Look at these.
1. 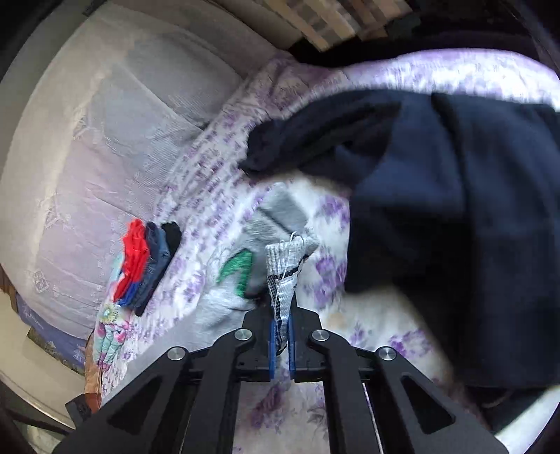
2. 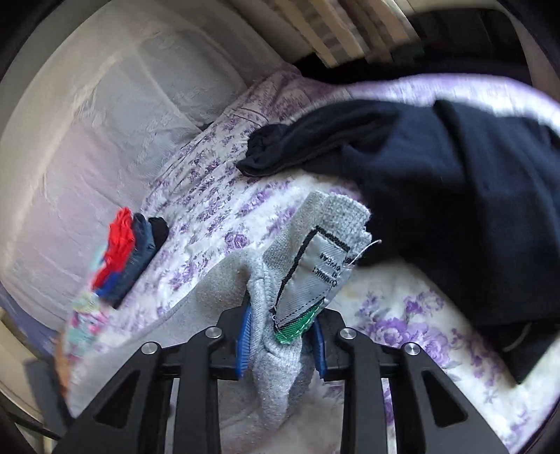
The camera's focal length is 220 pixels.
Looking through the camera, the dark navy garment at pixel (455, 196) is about 84 mm away.
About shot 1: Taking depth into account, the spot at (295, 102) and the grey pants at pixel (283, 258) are 577 mm apart.
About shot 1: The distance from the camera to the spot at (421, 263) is 91 mm.
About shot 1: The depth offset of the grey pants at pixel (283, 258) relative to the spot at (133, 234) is -364 mm.
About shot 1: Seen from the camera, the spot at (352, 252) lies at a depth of 121 mm.
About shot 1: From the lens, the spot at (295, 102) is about 528 mm away.
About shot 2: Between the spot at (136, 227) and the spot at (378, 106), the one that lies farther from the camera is the spot at (136, 227).
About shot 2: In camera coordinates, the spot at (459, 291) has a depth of 81 mm.
